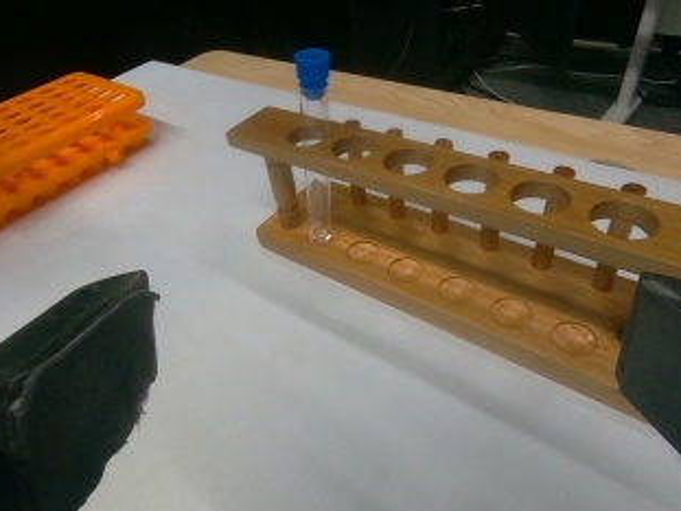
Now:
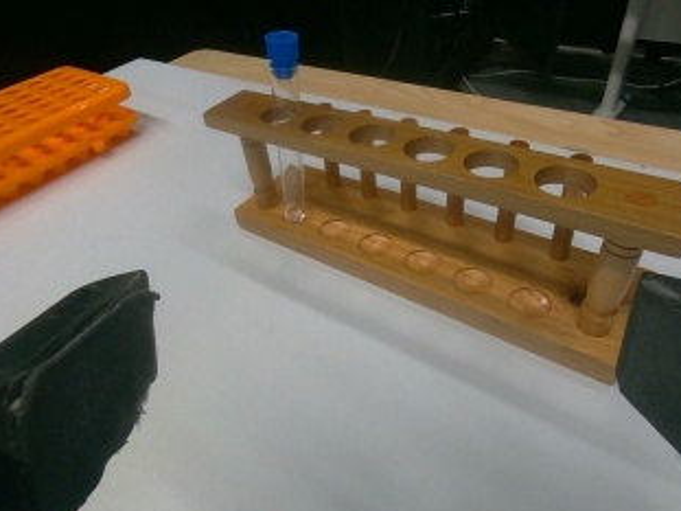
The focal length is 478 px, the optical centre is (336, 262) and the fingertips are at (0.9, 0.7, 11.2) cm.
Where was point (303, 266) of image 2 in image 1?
[330, 291]
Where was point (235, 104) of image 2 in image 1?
[259, 122]
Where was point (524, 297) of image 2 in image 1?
[567, 331]
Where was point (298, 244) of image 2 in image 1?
[324, 267]
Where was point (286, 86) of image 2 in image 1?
[315, 106]
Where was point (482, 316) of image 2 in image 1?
[524, 353]
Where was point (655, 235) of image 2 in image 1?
out of view
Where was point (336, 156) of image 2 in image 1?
[370, 184]
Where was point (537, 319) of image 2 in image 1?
[583, 356]
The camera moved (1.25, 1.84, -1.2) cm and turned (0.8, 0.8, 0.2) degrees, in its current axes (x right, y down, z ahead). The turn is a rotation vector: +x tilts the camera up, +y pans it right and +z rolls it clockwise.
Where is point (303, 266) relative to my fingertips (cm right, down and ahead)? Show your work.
Same point in image 1: (330, 291)
Lens distortion: small
With the camera's turn undone = (330, 291) rotated by (-0.8, -0.8, -0.2) degrees = (323, 298)
Disparity in y = 298 - 266 = 32 px
Pixels from centre = 298 - 262 = 36 px
Depth = (focal length * move down - pixels from centre * move ahead) / disparity = (478 * 1.84 - 36 * (-1.2)) / 32 = (879.52 - (-43.2)) / 32 = 922.72 / 32 = 28.8 cm
Right of the camera = (x - centre x) * depth / focal length = (303 - 336) * 28.8 / 478 = -2.0 cm
Down from the camera = (y - centre y) * depth / focal length = (266 - 262) * 28.8 / 478 = 0.2 cm
Offset = (right, down, depth) - fingertips = (-2.0, 0.2, 28.8) - (0.9, 0.7, 11.2) = (-2.9, -0.5, 17.6) cm
Between the fingers? no
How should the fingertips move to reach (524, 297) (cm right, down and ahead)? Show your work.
Same point in image 1: (567, 331)
Lens distortion: small
With the camera's turn undone = (567, 331) rotated by (-0.8, -0.8, -0.2) degrees = (560, 337)
Disparity in y = 337 - 297 = 40 px
Pixels from centre = 337 - 262 = 75 px
Depth = (focal length * move down - pixels from centre * move ahead) / disparity = (478 * 1.84 - 75 * (-1.2)) / 40 = (879.52 - (-90)) / 40 = 969.52 / 40 = 24.2 cm
Right of the camera = (x - centre x) * depth / focal length = (524 - 336) * 24.2 / 478 = 9.5 cm
Down from the camera = (y - centre y) * depth / focal length = (297 - 262) * 24.2 / 478 = 1.8 cm
Offset = (right, down, depth) - fingertips = (9.5, 1.8, 24.2) - (0.9, 0.7, 11.2) = (8.6, 1.1, 13.0) cm
Between the fingers? no
